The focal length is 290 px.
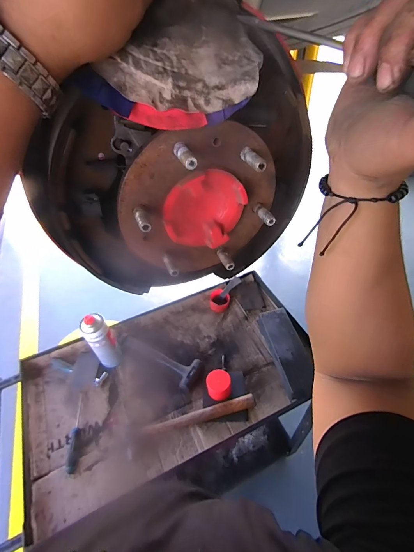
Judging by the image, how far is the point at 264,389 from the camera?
0.788m

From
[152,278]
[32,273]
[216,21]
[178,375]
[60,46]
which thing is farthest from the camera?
[32,273]

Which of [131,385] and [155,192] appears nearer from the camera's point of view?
[155,192]

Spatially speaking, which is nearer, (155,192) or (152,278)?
(155,192)

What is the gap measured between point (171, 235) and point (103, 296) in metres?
2.175

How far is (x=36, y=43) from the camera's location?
0.521 feet

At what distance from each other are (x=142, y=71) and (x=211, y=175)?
0.323 feet

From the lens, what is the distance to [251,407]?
2.446 feet

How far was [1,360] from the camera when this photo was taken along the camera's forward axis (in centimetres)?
193.2

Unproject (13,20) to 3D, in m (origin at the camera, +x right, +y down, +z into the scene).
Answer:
(-0.103, -0.136, 0.153)

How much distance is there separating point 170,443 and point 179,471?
0.762 meters

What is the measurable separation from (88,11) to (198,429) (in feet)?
2.565

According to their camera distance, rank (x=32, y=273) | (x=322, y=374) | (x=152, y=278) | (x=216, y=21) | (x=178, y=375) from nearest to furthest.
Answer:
(x=216, y=21)
(x=322, y=374)
(x=152, y=278)
(x=178, y=375)
(x=32, y=273)

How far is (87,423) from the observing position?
30.14 inches

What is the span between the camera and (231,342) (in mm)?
900

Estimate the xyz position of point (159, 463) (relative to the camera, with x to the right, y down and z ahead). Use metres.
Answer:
(-0.111, 0.439, 0.675)

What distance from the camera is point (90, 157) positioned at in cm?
27.2

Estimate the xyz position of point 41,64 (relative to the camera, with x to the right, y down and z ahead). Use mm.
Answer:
(-94, -121, 164)

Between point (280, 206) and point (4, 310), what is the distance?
2505mm

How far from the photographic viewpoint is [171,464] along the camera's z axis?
67.7 cm

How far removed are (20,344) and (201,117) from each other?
2317 mm

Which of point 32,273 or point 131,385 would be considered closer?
point 131,385

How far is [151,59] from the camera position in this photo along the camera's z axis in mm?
216
